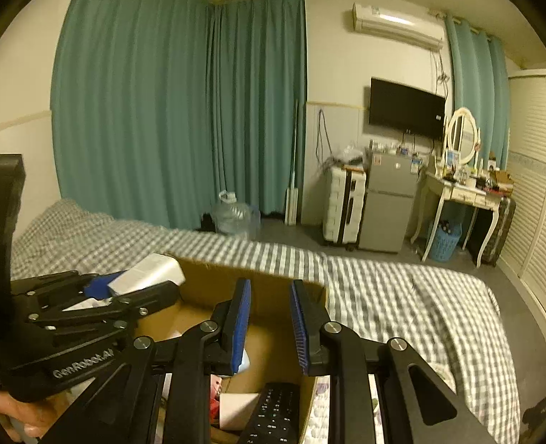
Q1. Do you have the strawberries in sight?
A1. no

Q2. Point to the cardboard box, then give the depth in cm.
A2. (x=270, y=277), 24 centimeters

